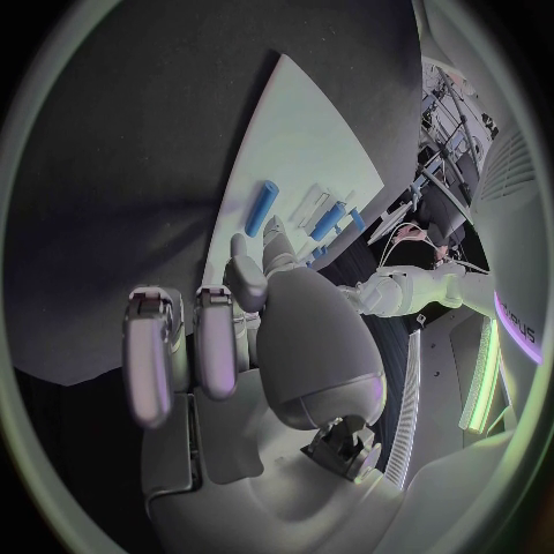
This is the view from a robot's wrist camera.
quick check: pixel <247, 132> or pixel <397, 366> closer to cam? Reply in plain English. Looks like pixel <247, 132>.
Find which of pixel <193, 142> and pixel <383, 298> lies farther from the camera. Reply in plain English. Pixel <383, 298> lies farther out.
Tell me how much more distant pixel <389, 188> is than pixel <151, 146>. Report lengths in cm. A rough figure will do. Reply in plain English. 30 cm more distance.
Tell me the distance between the camera and pixel <389, 305>. Report lengths in cm. A rough figure will do. Reply in plain English. It's about 32 cm away.
